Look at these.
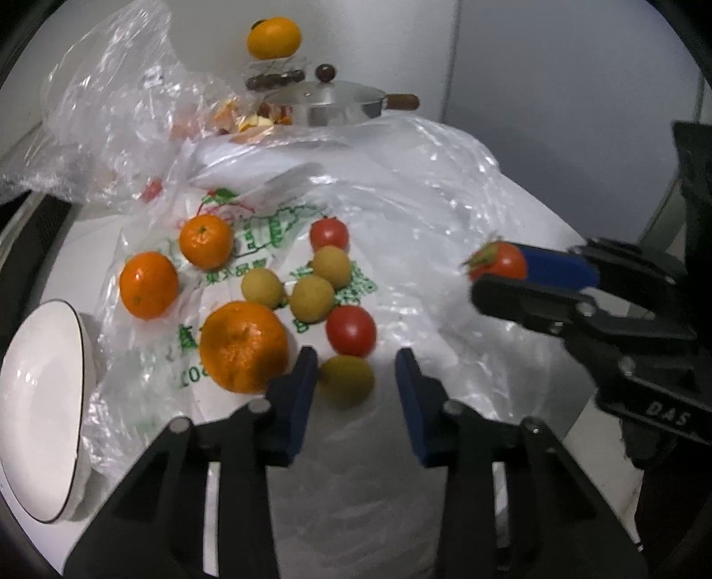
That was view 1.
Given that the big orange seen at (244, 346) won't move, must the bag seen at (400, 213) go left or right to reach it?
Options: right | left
left
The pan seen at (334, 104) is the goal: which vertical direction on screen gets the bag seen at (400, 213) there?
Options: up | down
up
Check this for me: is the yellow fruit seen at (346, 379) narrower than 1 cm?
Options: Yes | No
No
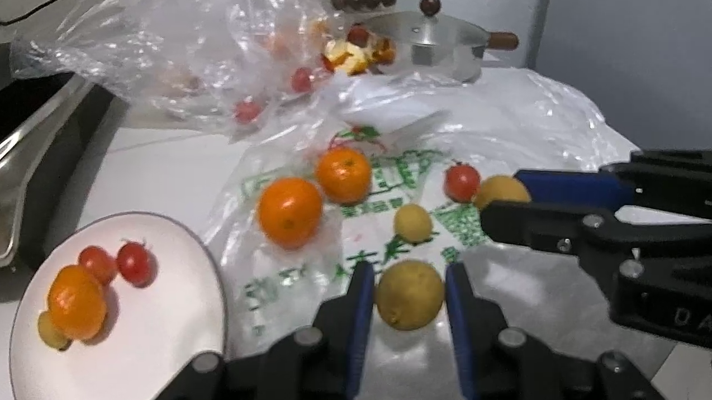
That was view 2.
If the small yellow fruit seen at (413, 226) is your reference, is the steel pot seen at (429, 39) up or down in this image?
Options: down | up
up
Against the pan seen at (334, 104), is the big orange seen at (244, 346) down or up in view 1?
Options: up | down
down
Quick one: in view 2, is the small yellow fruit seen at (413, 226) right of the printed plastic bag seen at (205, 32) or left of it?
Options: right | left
right
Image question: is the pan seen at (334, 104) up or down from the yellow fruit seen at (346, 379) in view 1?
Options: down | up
up
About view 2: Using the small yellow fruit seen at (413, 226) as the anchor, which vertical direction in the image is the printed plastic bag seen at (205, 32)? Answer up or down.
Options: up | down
up
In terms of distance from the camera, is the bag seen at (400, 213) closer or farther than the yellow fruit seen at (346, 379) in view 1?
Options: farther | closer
farther
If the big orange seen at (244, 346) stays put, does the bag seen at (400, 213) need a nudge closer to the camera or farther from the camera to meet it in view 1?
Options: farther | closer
closer
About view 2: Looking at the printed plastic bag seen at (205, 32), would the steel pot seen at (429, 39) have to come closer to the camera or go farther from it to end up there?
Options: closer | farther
closer
